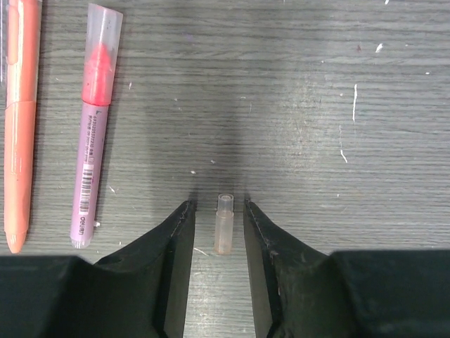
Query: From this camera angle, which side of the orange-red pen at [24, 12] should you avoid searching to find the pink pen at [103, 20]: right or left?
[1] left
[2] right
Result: 1
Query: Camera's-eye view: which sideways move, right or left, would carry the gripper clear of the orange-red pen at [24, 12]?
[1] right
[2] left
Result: 1
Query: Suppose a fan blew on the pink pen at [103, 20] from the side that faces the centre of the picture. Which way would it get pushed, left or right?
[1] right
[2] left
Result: 2
